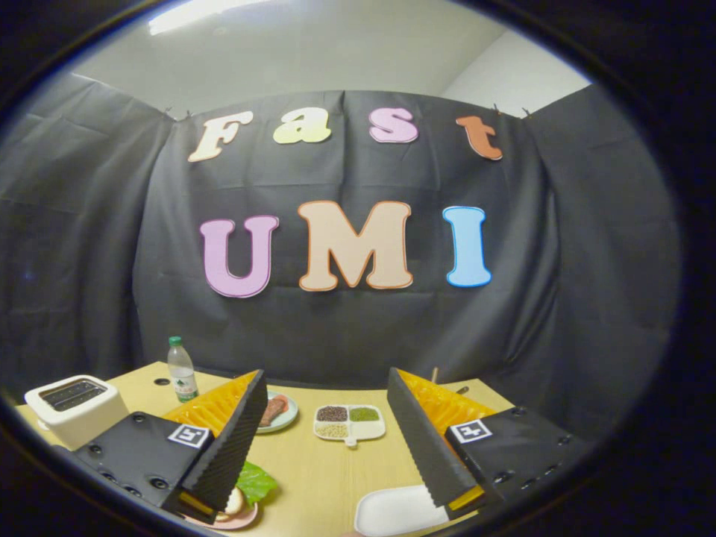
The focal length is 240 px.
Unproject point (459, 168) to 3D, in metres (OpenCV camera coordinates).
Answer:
(0.365, -0.404, 0.745)

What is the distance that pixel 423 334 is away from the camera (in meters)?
0.732

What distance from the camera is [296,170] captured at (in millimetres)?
746

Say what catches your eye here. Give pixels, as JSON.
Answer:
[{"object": "white tray", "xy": [395, 512]}, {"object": "toaster", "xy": [75, 408]}, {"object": "pink plate", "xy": [235, 520]}, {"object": "wooden table", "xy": [324, 462]}, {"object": "leafy greens", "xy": [256, 481]}]

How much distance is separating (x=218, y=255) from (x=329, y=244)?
0.387 meters

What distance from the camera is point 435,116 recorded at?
0.755 meters

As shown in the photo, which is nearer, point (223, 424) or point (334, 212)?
point (223, 424)

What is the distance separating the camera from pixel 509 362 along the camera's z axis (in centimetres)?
72.1

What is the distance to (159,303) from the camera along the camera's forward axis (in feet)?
2.343

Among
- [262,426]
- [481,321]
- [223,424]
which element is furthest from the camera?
[481,321]

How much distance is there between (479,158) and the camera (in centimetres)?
74.7

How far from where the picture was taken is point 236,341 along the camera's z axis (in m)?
0.725

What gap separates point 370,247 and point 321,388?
0.544 metres

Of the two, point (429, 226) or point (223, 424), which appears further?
point (429, 226)

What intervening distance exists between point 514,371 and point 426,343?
426 mm

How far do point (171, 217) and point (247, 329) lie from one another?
1.957ft

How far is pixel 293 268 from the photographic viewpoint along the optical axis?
736mm

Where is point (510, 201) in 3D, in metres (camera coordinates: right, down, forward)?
(0.567, -0.283, 0.742)
